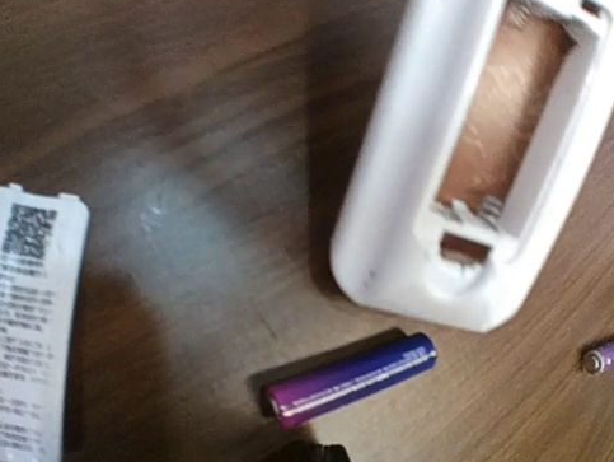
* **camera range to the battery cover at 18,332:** 0.071 meters
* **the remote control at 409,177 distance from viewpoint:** 0.080 meters
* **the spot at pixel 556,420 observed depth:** 0.131 meters
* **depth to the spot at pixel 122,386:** 0.081 meters
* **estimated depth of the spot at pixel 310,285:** 0.101 meters
